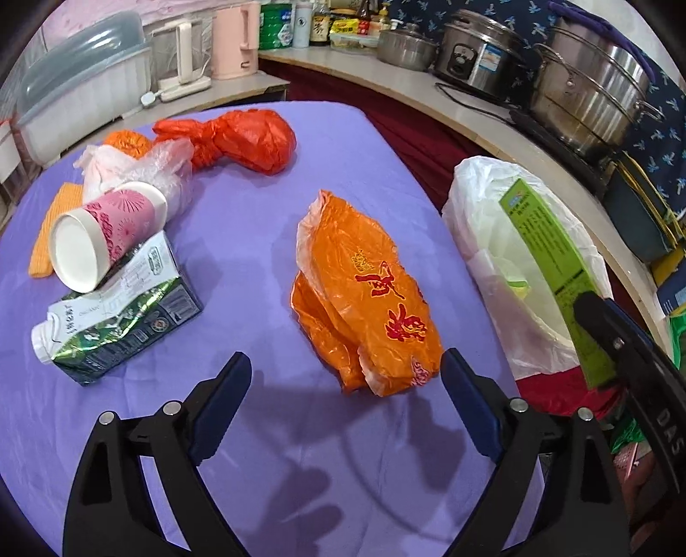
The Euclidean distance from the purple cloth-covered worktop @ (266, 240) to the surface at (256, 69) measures 70.9 cm.
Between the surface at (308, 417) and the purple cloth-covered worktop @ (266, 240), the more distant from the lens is the purple cloth-covered worktop @ (266, 240).
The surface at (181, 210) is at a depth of 19.1 cm.
